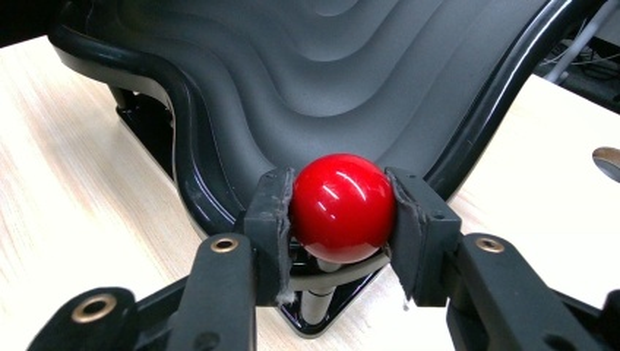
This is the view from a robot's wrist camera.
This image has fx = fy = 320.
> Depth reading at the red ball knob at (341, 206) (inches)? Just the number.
3.3
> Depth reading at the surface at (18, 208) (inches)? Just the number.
9.4
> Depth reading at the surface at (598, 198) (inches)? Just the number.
11.0
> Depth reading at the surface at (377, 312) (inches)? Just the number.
8.2
